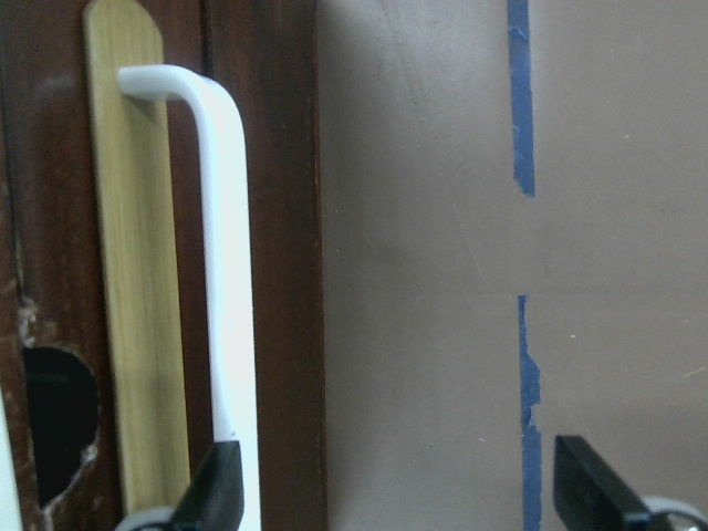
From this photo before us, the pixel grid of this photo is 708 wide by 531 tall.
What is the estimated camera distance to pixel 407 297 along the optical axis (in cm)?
29.1

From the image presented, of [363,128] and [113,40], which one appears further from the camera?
[363,128]

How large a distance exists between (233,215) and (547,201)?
0.181 meters

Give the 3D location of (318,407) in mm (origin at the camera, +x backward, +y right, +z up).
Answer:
(-301, -25, -86)

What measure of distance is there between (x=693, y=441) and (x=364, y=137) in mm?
234

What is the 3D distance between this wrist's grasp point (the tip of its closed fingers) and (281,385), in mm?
103

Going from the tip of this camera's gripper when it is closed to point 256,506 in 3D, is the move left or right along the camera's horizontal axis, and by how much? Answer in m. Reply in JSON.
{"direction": "left", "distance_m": 0.043}

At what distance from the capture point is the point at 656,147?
247 millimetres

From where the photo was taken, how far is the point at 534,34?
25.6 centimetres

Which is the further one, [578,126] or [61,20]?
[578,126]

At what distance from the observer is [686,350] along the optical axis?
10.01 inches

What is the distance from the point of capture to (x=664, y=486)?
265 mm

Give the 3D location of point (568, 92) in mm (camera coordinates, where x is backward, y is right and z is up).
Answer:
(-255, 104, 85)

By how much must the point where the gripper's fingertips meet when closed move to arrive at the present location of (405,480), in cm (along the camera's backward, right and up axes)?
(-14.6, 1.6, -7.0)

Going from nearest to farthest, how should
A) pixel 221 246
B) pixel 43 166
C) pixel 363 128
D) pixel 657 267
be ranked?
1. pixel 43 166
2. pixel 221 246
3. pixel 657 267
4. pixel 363 128

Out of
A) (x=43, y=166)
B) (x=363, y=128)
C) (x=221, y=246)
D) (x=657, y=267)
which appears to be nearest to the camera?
(x=43, y=166)

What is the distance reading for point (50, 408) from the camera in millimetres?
120

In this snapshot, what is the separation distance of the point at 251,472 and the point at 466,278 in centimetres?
16.5

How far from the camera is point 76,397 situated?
128 millimetres

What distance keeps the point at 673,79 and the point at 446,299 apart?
154 millimetres

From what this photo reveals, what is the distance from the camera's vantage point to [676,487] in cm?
26.3

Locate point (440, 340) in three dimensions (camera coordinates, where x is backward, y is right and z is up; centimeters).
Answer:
(-28.9, 4.5, -4.4)

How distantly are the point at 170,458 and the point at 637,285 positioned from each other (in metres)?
0.227

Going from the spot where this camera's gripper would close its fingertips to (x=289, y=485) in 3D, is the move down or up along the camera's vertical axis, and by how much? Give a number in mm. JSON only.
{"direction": "down", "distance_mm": 55}

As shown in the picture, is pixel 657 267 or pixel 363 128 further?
pixel 363 128

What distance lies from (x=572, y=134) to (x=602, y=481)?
18.7 centimetres

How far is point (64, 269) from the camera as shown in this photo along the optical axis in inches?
4.91
